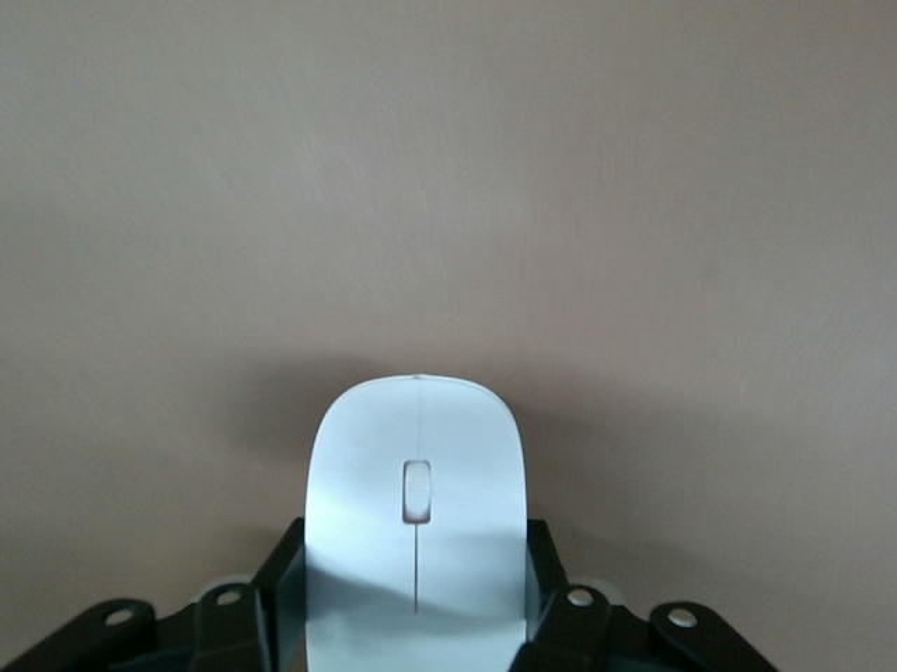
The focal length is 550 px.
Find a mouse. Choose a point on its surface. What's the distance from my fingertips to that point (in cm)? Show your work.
Where the fingertips would meet: at (418, 547), depth ≈ 16.4 cm
Mouse: at (415, 493), depth ≈ 14.1 cm
Forward = object depth − fingertip depth = 14.1 − 16.4 = -2.3 cm
Right of the fingertips ≈ 0.1 cm
Down from the fingertips ≈ -2.3 cm
Straight-line distance = √(forward² + right² + down²) = √((-2.3)² + 0.1² + (-2.3)²) = 3.3 cm
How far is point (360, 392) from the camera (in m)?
0.149
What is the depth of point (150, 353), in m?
0.171
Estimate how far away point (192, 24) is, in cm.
16.3
